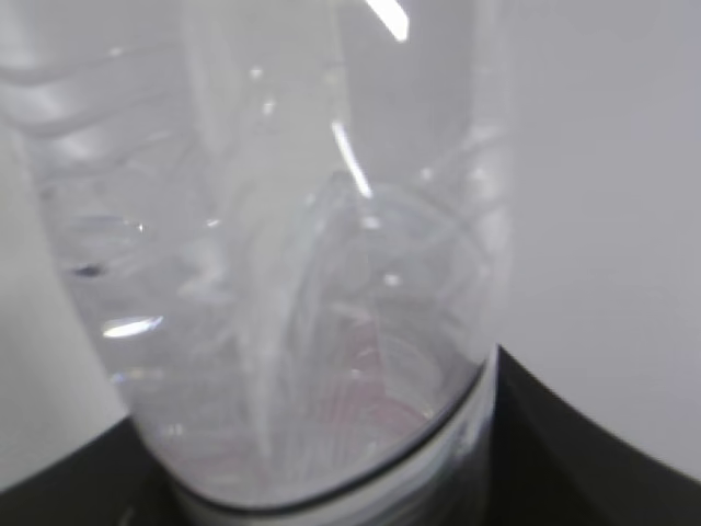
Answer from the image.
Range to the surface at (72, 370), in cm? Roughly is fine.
~23 centimeters
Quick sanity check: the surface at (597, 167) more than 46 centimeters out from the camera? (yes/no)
No
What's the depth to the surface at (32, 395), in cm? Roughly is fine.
~21 centimeters
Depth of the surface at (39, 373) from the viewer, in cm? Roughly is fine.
~21 centimeters
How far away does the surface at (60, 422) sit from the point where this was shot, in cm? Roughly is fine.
~22 centimeters
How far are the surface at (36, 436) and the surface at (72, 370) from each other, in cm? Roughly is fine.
~3 centimeters
